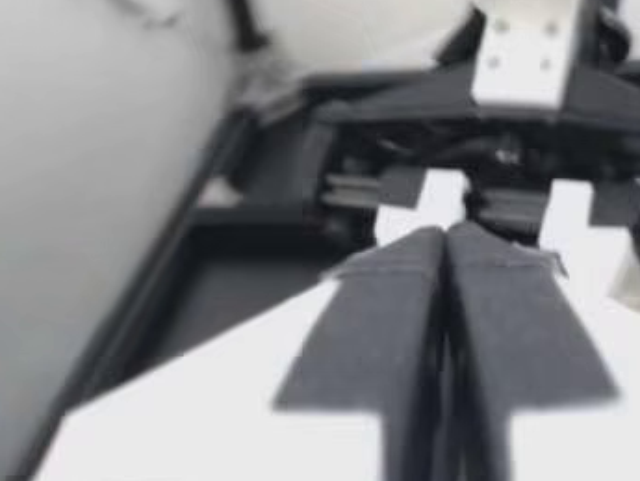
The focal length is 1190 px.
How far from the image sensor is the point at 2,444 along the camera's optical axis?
58.7 cm

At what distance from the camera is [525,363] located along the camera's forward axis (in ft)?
0.254

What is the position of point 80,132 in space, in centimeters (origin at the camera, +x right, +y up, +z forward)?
(-12.4, 5.7, 63.7)

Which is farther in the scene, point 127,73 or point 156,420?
point 127,73

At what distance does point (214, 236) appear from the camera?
0.706 metres

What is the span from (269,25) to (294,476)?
2.654 ft

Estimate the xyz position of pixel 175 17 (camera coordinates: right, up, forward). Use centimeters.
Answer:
(-8.8, 13.6, 73.1)

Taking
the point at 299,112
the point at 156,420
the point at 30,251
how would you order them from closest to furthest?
1. the point at 156,420
2. the point at 30,251
3. the point at 299,112

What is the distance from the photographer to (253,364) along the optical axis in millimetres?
80

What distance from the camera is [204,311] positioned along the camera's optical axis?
2.182ft

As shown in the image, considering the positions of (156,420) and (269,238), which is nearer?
(156,420)

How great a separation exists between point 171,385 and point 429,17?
2.572ft

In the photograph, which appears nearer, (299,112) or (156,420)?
(156,420)

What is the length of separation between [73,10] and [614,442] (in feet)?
1.955

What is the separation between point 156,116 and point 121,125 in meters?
0.039

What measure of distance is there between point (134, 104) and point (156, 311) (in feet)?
0.385

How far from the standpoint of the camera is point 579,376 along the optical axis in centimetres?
7.5

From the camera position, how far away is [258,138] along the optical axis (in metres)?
0.786

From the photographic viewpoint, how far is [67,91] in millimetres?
625

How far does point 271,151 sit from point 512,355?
0.695 meters

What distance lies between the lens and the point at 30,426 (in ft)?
1.984

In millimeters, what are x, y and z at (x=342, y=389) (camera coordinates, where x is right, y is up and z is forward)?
(1, -9, 76)

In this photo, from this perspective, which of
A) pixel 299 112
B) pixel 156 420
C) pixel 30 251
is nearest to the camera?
pixel 156 420
